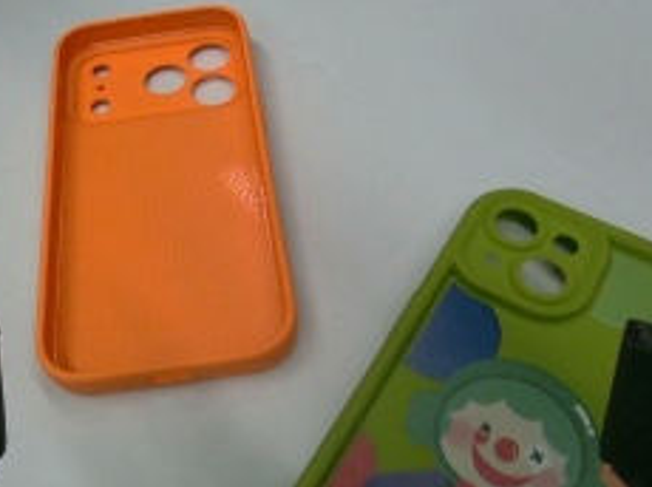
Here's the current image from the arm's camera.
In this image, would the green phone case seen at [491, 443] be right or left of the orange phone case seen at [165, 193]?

Right

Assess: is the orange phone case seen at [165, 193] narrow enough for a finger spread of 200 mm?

Yes

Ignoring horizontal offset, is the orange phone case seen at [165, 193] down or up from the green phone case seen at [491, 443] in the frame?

Up

